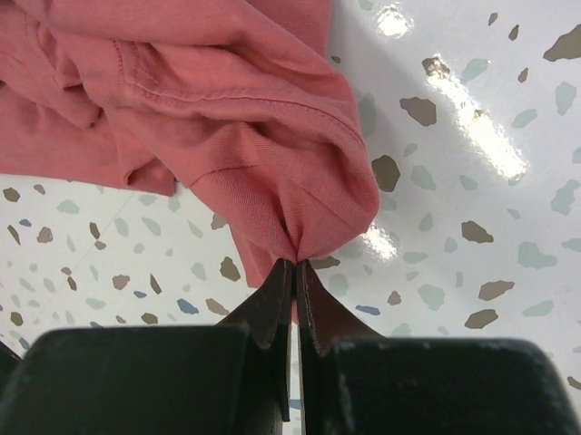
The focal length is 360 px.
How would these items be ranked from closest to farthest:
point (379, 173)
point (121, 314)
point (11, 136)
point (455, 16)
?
point (455, 16), point (379, 173), point (11, 136), point (121, 314)

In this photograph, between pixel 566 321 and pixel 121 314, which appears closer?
pixel 566 321

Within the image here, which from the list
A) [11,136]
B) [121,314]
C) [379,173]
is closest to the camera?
[379,173]

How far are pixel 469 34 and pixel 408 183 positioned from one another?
7.7 cm

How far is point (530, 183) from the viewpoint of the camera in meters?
0.185

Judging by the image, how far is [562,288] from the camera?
20.3 centimetres

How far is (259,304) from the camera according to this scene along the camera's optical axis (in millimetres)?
94

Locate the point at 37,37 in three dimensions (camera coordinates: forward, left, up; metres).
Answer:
(0.197, 0.145, 0.104)

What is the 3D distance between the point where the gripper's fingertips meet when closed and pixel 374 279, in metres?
0.098

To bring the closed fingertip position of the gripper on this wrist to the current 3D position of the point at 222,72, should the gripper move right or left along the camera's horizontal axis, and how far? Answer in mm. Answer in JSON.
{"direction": "left", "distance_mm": 30}

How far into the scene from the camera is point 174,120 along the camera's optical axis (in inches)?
6.22

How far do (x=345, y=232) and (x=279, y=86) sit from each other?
6.5 centimetres

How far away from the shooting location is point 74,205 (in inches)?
10.50

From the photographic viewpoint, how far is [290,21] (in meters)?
0.170

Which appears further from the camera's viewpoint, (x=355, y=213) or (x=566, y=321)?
(x=566, y=321)

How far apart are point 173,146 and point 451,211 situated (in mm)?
151

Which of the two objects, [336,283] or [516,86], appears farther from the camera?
[336,283]

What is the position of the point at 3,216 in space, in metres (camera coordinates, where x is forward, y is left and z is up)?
(0.290, 0.242, 0.006)

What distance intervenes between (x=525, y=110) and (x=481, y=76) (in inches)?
1.07

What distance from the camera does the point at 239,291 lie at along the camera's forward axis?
262mm

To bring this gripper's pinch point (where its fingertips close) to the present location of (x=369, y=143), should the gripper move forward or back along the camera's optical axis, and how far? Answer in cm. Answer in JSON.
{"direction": "forward", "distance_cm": 4.7}

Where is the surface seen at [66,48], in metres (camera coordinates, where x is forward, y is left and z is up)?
(0.173, 0.113, 0.086)

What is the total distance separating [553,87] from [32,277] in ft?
1.315

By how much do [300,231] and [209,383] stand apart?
0.113m

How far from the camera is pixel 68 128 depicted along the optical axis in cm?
22.7

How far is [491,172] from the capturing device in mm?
188

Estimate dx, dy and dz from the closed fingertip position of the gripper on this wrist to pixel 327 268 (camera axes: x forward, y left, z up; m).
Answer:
(0.086, -0.021, -0.012)
